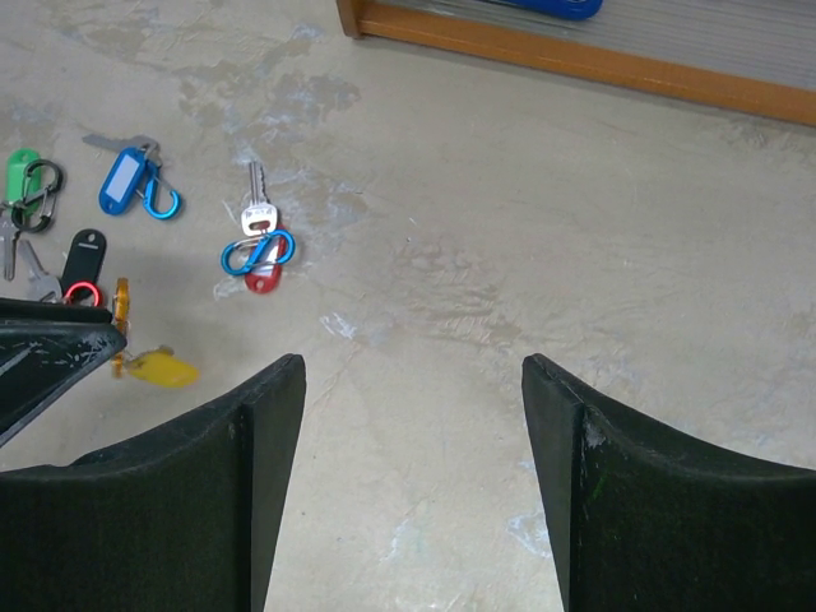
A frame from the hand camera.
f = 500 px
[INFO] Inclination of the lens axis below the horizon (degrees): 81
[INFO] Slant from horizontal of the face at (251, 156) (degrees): 0
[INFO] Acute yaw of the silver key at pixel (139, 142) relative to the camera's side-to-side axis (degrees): 5
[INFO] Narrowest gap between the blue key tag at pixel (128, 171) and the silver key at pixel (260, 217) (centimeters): 6.4
